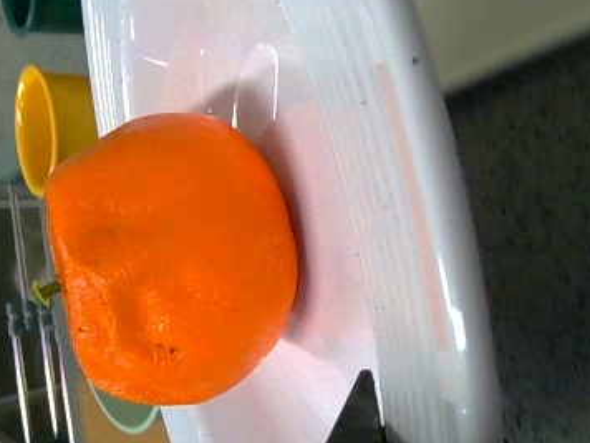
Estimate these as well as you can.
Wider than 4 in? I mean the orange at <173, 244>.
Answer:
No
